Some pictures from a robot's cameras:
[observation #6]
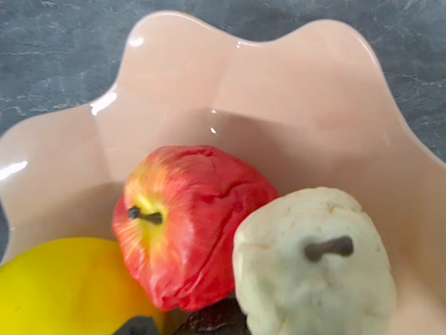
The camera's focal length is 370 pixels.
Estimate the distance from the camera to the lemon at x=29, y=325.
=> 0.173 meters
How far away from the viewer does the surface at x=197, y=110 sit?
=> 0.212 meters
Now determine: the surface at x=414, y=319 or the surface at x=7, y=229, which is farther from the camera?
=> The surface at x=7, y=229
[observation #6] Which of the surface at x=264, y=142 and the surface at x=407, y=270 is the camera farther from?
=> The surface at x=264, y=142
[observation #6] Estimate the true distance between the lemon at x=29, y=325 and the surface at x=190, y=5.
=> 0.195 meters
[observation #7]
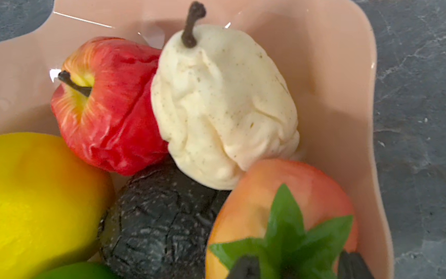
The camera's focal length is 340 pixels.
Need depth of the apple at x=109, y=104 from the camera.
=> 0.174 meters
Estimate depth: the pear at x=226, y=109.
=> 0.127 meters
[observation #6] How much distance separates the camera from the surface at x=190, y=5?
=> 0.265 meters
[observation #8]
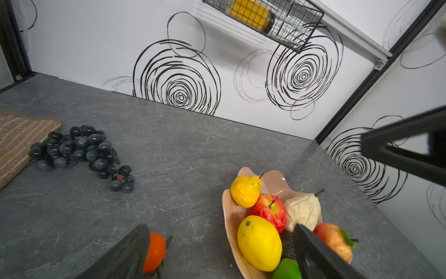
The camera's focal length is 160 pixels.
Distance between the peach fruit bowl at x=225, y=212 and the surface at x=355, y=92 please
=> 0.852 meters
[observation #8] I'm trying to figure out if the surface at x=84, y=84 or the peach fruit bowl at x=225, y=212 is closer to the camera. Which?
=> The peach fruit bowl at x=225, y=212
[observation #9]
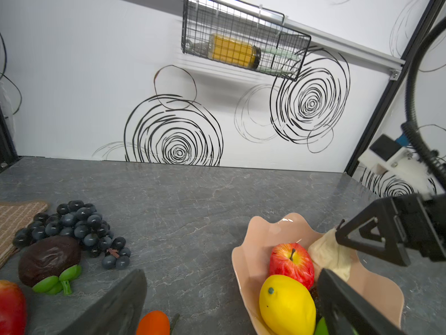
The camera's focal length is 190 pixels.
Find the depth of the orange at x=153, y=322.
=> 0.216 meters
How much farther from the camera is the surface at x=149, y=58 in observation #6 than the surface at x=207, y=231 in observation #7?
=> 0.035 meters
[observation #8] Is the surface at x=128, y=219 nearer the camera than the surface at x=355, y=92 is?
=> Yes
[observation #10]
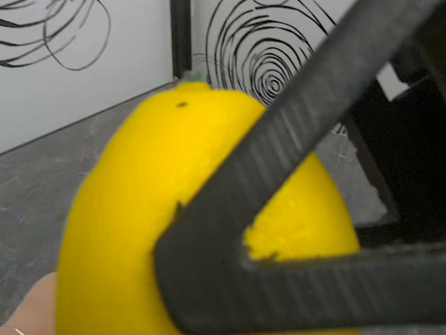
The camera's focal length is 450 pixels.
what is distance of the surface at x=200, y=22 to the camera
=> 0.867 meters
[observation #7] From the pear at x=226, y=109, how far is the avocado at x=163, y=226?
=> 0.066 meters
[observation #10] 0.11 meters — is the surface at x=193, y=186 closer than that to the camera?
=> Yes
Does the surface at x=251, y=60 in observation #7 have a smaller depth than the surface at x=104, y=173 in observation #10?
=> No
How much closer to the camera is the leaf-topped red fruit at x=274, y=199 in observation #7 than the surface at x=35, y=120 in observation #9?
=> 0.419 meters
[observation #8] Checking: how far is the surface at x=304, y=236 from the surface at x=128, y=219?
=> 0.269 meters
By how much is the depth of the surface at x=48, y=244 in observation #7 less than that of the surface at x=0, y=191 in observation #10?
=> 0.379 meters
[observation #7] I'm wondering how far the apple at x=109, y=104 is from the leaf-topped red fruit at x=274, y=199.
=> 0.098 meters
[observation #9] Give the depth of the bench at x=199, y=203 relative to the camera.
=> 0.462 meters
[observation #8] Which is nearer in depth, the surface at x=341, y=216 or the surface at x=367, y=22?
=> The surface at x=341, y=216
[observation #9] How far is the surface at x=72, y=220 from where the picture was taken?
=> 0.293 meters
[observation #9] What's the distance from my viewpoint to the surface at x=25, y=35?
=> 0.460 meters
